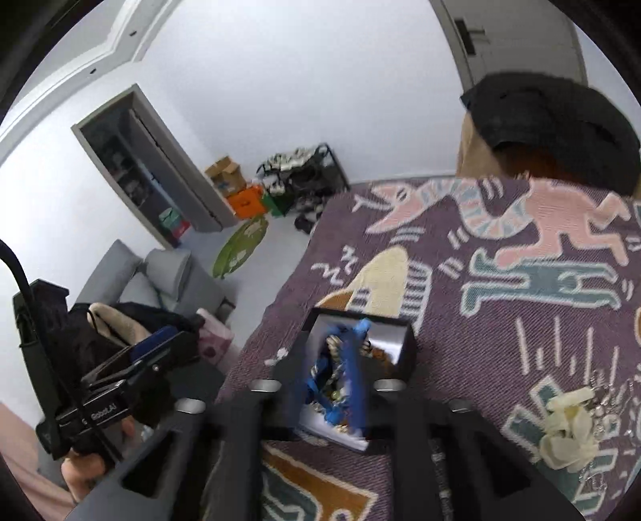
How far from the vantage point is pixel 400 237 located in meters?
0.341

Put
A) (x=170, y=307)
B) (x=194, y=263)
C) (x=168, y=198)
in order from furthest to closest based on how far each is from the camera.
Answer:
1. (x=168, y=198)
2. (x=194, y=263)
3. (x=170, y=307)

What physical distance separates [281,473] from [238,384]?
12.9 centimetres

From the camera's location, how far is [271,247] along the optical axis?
6.327 feet

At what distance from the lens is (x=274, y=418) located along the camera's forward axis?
0.068 meters

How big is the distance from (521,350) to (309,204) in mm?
1848

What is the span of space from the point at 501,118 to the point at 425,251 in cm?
35.5

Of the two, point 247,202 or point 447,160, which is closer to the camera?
point 447,160

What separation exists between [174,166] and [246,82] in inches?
49.78

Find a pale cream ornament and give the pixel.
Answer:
(568, 429)

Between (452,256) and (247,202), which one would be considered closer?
(452,256)

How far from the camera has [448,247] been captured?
292 mm

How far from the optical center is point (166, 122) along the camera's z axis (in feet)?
5.562

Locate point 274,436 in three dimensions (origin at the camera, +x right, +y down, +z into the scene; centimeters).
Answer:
(-1.6, 5.1, 6.5)

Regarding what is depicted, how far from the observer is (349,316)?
0.754 ft

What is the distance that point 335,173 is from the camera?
1.734m

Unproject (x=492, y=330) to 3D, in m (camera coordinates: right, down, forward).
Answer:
(0.168, 0.054, 0.202)

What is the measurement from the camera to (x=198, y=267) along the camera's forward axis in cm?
136.6
